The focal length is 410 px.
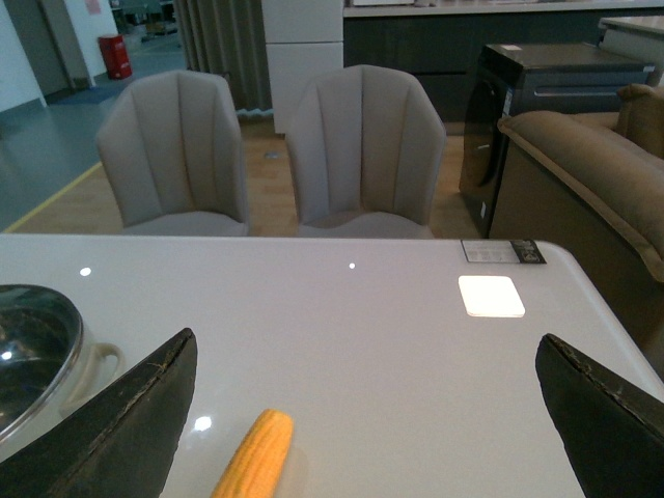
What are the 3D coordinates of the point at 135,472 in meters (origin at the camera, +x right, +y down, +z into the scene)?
(-0.036, 0.040, 0.074)

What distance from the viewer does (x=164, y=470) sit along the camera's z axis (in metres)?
0.085

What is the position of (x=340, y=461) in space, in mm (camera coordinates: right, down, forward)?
(9, 211, 418)

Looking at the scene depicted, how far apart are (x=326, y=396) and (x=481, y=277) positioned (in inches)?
14.03

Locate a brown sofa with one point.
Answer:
[581,176]

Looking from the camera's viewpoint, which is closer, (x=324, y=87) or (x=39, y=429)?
(x=39, y=429)

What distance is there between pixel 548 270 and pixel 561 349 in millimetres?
700

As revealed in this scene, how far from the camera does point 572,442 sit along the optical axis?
85 mm

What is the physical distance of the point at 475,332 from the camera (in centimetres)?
59.1

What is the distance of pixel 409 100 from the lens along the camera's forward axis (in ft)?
3.790

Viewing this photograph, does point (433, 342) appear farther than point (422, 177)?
No

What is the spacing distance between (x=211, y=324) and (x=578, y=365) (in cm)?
58.1

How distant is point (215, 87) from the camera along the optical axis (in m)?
1.193

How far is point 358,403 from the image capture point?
0.486 meters

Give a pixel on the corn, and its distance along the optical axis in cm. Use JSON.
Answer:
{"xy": [255, 455], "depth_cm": 36.9}

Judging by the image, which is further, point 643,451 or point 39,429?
point 39,429

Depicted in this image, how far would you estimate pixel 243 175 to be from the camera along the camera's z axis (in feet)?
4.331

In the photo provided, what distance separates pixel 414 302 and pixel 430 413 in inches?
8.01

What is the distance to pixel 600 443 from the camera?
79 millimetres
